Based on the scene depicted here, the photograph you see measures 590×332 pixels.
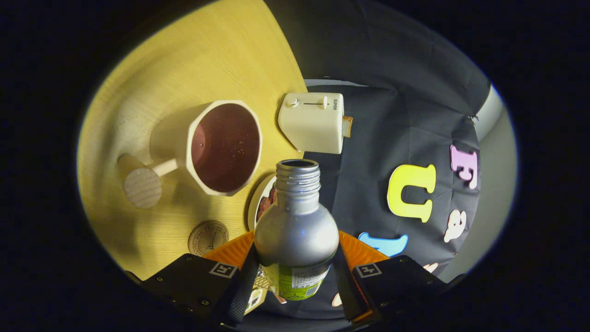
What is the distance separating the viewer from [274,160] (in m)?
0.429

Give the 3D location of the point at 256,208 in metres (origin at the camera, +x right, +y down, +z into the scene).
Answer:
(-0.096, 0.093, 0.322)

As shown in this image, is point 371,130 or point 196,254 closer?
point 196,254

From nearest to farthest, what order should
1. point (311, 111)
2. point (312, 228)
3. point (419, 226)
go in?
point (312, 228) < point (311, 111) < point (419, 226)

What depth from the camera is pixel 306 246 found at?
0.278 ft

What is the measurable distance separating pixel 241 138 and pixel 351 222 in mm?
629

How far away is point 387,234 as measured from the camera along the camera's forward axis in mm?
566

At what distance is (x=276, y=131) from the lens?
419 millimetres

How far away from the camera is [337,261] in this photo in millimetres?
96

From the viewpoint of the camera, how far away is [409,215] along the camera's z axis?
56.0 cm

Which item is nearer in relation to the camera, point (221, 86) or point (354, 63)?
point (221, 86)

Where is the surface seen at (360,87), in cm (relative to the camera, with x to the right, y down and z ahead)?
(39.8, -62.5, 77.4)

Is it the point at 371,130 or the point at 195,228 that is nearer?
the point at 195,228

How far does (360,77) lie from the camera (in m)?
0.691

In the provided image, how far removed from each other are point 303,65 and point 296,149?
62.9 centimetres

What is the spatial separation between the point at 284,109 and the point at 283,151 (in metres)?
0.154

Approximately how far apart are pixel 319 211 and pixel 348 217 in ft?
1.977

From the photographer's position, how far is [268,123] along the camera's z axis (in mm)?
372

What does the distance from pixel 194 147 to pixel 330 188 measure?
59.8cm

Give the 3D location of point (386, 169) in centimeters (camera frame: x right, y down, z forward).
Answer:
(42.0, -1.4, 63.8)

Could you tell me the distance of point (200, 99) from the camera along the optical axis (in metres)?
0.174

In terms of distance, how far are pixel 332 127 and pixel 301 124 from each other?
0.267 feet

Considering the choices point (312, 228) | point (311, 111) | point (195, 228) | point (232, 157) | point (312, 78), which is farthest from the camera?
point (312, 78)
